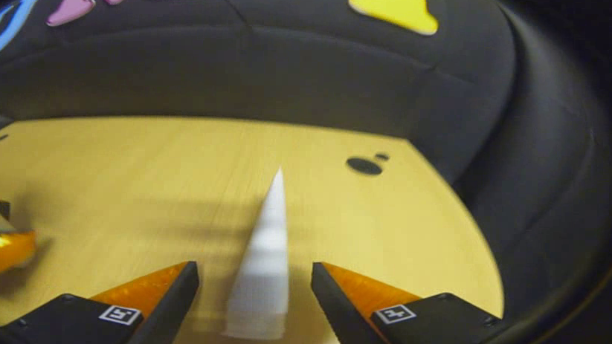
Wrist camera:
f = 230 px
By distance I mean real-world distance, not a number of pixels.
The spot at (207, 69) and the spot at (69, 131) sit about forty centimetres from each other.
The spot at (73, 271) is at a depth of eight centimetres.
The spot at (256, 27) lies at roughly twenty-nine centimetres from the camera.
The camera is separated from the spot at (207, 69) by thirty-four centimetres.
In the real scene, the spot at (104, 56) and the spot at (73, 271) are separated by forty-eight centimetres, point to point.
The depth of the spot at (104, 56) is twenty-five centimetres.
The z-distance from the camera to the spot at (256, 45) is thirty-two centimetres.
